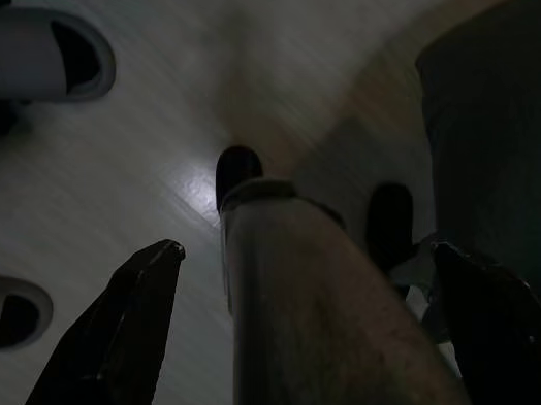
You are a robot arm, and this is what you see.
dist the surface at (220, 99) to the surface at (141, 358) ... 20.5 inches
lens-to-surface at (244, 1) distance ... 21.9 inches
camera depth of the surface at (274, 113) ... 23.0 inches
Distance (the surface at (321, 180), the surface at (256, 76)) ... 6.7 inches
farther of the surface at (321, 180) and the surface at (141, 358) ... the surface at (321, 180)
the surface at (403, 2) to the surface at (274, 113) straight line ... 9.3 inches
